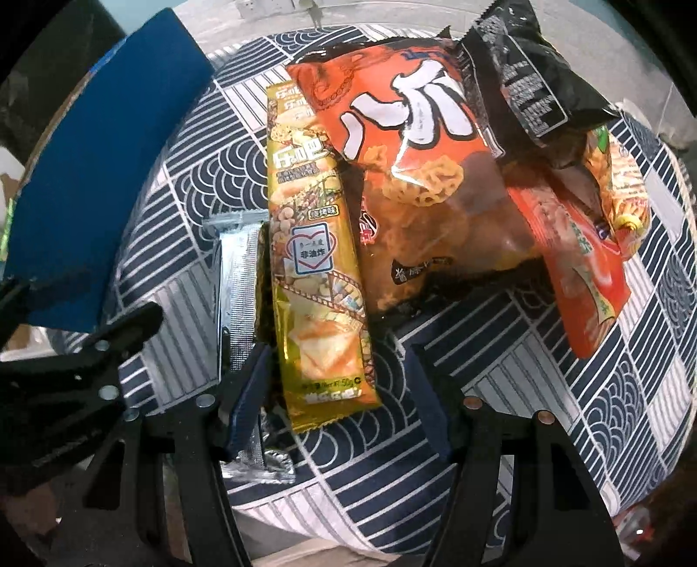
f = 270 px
| orange chip bag position in the image | (409, 174) |
| depth at point (480, 321) (inches) | 5.3 |
| nearer item, the silver packet vs point (177, 350) | silver packet |
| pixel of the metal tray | no metal tray in this image |
| the long yellow snack pack z-depth (inches) | 4.8 |
| camera-nearest of point (436, 228) and point (483, 355) | point (436, 228) |
